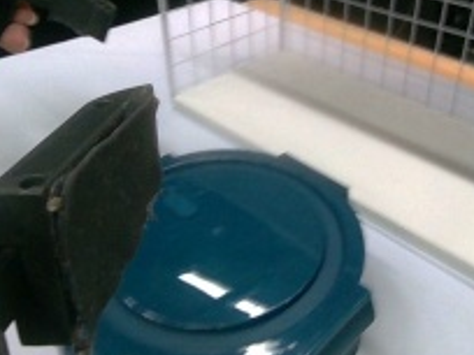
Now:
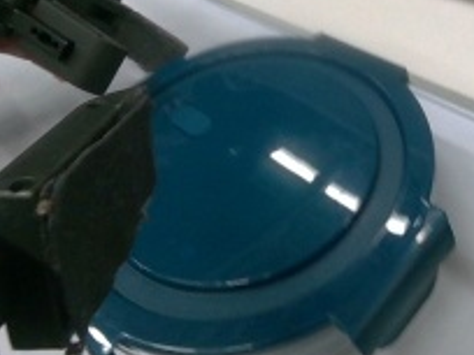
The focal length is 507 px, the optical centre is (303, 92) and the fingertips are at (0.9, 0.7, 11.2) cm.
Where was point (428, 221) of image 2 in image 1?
[357, 296]
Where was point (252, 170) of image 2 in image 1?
[226, 246]
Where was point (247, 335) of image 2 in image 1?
out of view
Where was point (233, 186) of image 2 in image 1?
[211, 257]
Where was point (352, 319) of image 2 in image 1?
out of view
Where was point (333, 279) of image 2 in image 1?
[286, 330]
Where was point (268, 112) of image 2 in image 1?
[241, 206]
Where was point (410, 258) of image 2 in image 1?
[342, 321]
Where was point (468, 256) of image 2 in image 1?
[379, 345]
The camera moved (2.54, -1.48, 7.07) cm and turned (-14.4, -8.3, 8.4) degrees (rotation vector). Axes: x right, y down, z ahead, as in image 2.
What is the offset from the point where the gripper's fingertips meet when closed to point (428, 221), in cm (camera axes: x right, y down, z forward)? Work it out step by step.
Same point in image 1: (357, 296)
Lens distortion: small
Without the rotation = (357, 296) rotated by (14.4, 8.3, -8.4) degrees = (447, 148)
Disparity in y = 148 - 221 = -73 px
Pixels from centre = 148 - 92 = 56 px
Depth = (focal length * move down - pixels from centre * move ahead) / disparity = (507 * (-1.48) - 56 * 7.07) / (-73) = (-750.36 - 395.92) / (-73) = -1146.28 / (-73) = 15.7 cm
Right of the camera = (x - centre x) * depth / focal length = (428 - 303) * 15.7 / 507 = 3.9 cm
Down from the camera = (y - centre y) * depth / focal length = (221 - 92) * 15.7 / 507 = 4.0 cm
From the fingertips = (right, down, depth) - fingertips = (3.9, 4.0, 15.7) - (0.9, 0.7, 11.2) = (3.0, 3.3, 4.5) cm
Is that point where the fingertips would close? no
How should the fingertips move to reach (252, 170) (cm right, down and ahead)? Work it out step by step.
Same point in image 1: (226, 246)
Lens distortion: small
Without the rotation = (226, 246) rotated by (14.4, 8.3, -8.4) degrees = (315, 117)
Disparity in x = 315 - 252 = 63 px
Pixels from centre = 315 - 303 = 12 px
Depth = (focal length * move right - pixels from centre * move ahead) / disparity = (507 * 2.54 - 12 * 7.07) / 63 = (1287.78 - 84.84) / 63 = 1202.94 / 63 = 19.1 cm
Right of the camera = (x - centre x) * depth / focal length = (252 - 303) * 19.1 / 507 = -1.9 cm
Down from the camera = (y - centre y) * depth / focal length = (170 - 92) * 19.1 / 507 = 2.9 cm
From the fingertips = (right, down, depth) - fingertips = (-1.9, 2.9, 19.1) - (0.9, 0.7, 11.2) = (-2.8, 2.2, 7.9) cm
Is that point where the fingertips would close? no
